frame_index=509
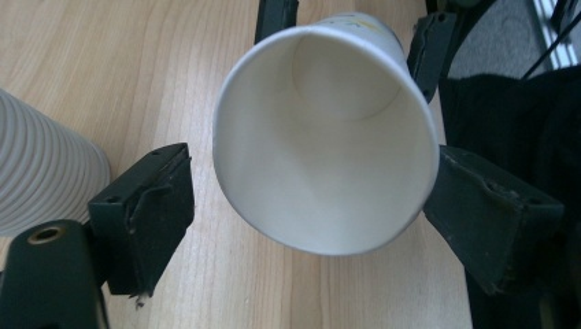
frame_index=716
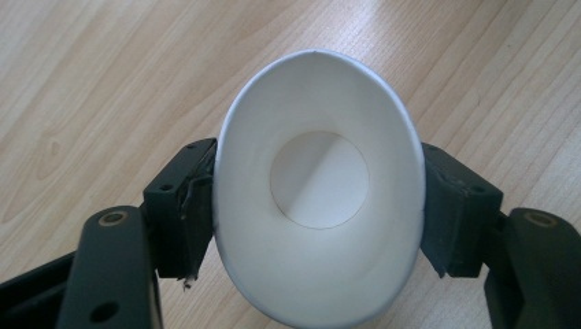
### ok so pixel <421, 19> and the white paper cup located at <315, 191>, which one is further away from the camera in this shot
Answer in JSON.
{"result": "pixel <421, 19>"}

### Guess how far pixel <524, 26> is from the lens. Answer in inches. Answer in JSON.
{"result_in": 6.1}

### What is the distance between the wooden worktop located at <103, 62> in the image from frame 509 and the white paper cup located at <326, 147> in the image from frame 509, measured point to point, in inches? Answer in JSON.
{"result_in": 8.5}

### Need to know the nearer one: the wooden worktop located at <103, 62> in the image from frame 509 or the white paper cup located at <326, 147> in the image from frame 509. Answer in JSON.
{"result": "white paper cup"}

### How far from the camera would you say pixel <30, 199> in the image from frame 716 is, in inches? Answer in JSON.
{"result_in": 7.8}

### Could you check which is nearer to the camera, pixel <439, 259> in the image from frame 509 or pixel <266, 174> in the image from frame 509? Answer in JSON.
{"result": "pixel <266, 174> in the image from frame 509"}

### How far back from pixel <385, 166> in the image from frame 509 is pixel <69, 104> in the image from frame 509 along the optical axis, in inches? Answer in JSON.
{"result_in": 4.9}

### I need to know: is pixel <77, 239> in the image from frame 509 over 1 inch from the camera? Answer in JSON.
{"result": true}

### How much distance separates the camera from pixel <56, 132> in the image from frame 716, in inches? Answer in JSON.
{"result_in": 7.9}

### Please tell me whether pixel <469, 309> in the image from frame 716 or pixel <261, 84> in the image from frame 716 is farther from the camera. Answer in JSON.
{"result": "pixel <469, 309> in the image from frame 716"}

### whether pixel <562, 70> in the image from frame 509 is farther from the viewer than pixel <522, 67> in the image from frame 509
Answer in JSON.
{"result": false}

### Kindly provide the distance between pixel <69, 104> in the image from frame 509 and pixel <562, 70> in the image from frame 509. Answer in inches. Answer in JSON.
{"result_in": 17.1}

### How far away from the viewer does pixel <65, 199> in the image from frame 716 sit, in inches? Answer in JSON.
{"result_in": 7.6}

